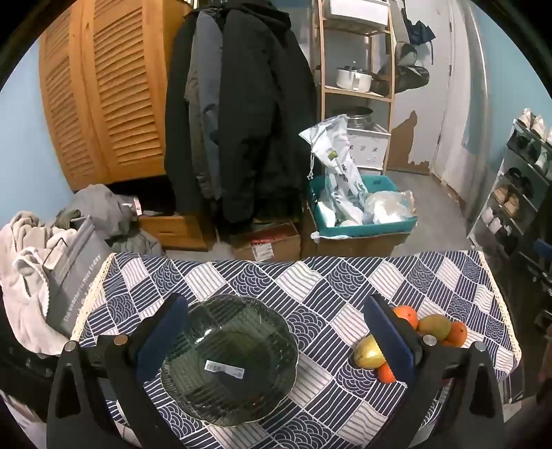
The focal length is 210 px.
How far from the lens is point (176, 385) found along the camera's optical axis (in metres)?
0.281

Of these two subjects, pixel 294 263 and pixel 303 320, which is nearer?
pixel 303 320

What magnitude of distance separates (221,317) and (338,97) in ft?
3.370

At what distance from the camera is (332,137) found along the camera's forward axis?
592 millimetres

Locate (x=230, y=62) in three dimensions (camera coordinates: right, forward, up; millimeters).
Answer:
(-115, 413, 447)

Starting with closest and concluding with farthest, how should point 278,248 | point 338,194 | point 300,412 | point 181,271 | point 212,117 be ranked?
1. point 300,412
2. point 181,271
3. point 212,117
4. point 338,194
5. point 278,248

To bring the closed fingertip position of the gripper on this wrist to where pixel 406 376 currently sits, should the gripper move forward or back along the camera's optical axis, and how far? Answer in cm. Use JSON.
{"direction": "back", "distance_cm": 7.4}

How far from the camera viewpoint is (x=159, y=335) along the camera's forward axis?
7.4 cm

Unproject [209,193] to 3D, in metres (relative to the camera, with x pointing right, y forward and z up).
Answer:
(-0.211, 0.656, 0.126)

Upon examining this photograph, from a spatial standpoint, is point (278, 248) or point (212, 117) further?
point (278, 248)

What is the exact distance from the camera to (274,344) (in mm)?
348

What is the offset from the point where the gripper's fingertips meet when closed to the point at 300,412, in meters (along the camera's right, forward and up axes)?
(0.042, 0.114, -0.250)

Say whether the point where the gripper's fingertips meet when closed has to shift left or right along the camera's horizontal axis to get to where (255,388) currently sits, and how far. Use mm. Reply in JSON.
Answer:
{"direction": "left", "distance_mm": 32}

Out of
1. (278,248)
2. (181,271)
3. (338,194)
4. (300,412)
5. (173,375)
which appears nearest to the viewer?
(300,412)

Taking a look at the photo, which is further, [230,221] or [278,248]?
[278,248]

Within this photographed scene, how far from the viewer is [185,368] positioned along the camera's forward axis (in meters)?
0.312

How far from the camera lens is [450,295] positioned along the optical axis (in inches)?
15.14

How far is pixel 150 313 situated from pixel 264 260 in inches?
20.08

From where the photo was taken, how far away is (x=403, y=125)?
1.331 metres

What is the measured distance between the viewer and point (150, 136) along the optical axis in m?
0.595

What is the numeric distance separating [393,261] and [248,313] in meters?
0.349

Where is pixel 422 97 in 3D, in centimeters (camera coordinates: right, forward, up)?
(119.1, 112.4, 109.3)

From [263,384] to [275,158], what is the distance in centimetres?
61.8

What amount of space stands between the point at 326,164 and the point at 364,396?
559mm

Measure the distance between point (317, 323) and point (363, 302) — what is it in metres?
0.119

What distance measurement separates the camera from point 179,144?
0.554 m

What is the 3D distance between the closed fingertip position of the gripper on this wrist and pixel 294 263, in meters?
0.331
